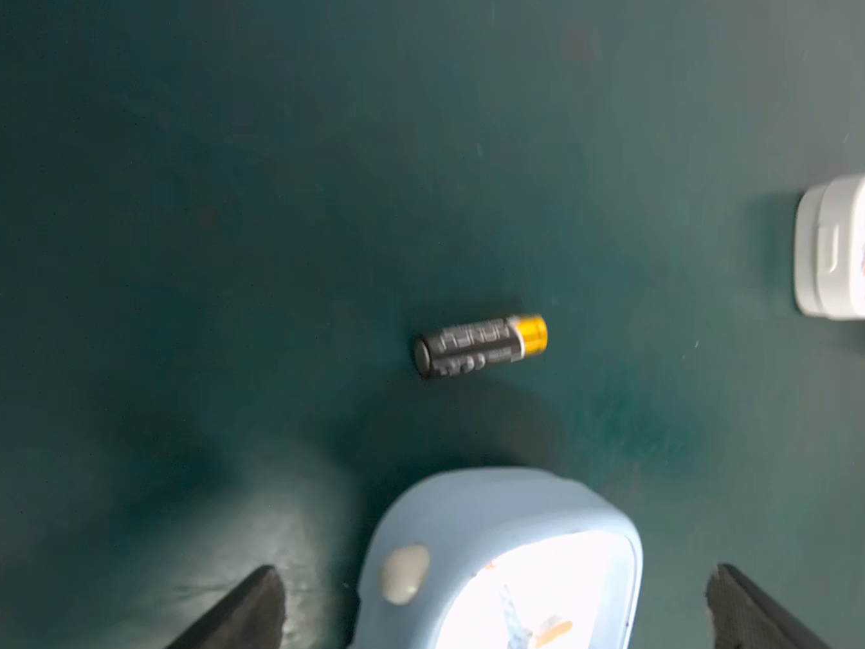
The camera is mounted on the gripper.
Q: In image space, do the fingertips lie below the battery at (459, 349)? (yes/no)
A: Yes.
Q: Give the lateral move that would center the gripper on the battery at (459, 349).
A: It's 1.2 cm left.
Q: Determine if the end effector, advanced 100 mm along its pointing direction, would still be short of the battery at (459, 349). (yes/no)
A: no
